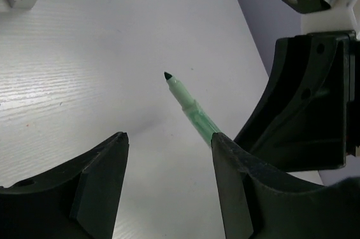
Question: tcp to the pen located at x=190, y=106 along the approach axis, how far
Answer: 39 mm.

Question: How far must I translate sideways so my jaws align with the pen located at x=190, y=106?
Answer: Right 14 mm.

